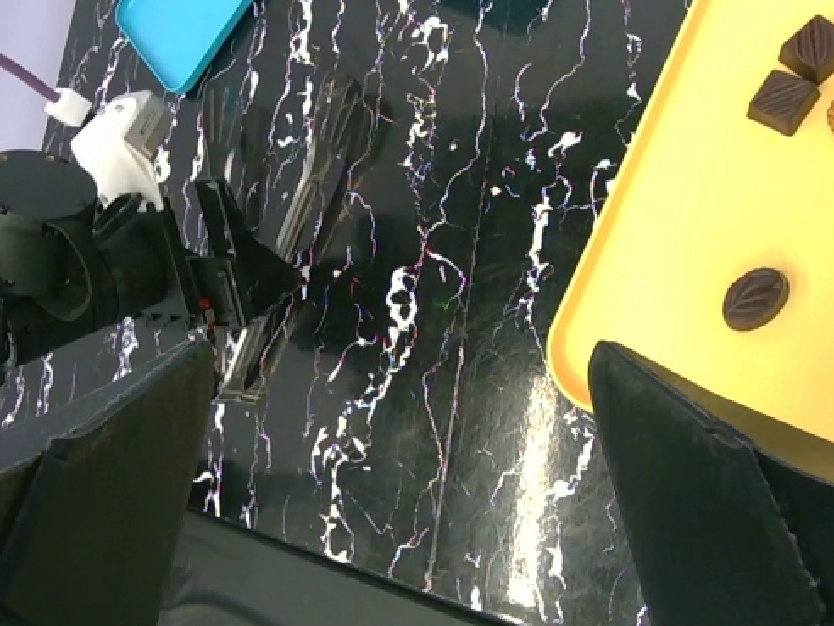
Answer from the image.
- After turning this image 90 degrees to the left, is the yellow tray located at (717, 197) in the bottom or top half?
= top
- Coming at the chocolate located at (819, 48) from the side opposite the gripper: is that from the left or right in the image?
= right
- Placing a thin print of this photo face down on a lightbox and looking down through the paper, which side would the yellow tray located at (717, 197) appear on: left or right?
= left
